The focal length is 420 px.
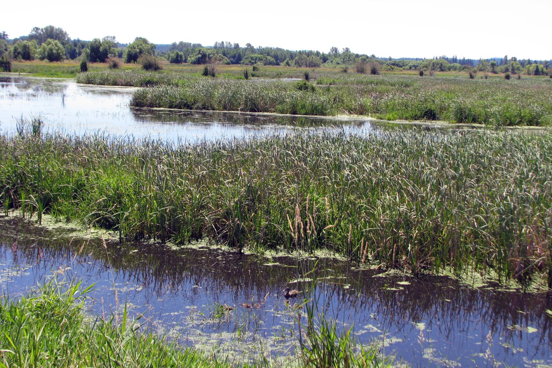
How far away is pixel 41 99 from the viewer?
74.7ft

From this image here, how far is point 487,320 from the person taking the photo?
435cm

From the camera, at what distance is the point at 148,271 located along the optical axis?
17.0ft

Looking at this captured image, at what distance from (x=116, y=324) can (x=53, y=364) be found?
445mm

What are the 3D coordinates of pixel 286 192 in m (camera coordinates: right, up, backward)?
(0.17, -0.13, -6.40)

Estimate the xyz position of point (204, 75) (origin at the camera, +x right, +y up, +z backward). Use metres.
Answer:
(-7.39, 11.32, -43.53)

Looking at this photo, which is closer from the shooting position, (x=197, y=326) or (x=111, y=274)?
(x=197, y=326)

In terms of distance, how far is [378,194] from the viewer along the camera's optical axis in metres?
6.35

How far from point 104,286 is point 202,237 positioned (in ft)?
5.95

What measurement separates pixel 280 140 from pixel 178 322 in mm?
6501

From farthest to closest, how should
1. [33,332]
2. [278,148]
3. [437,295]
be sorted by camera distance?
[278,148], [437,295], [33,332]

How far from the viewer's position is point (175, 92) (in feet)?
73.7

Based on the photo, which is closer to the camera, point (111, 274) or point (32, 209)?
point (111, 274)

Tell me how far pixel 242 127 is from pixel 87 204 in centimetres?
977

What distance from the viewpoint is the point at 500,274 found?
5160mm

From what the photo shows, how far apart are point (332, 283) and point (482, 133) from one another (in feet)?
30.1

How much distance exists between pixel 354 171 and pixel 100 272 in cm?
417

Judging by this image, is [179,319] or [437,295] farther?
[437,295]

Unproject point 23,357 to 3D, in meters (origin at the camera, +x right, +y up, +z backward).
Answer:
(-1.55, -1.06, -2.57)

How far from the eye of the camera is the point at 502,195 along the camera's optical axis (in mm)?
6113

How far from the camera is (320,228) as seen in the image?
614 centimetres

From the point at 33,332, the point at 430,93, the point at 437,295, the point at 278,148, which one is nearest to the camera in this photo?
the point at 33,332

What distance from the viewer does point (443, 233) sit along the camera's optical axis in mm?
5543
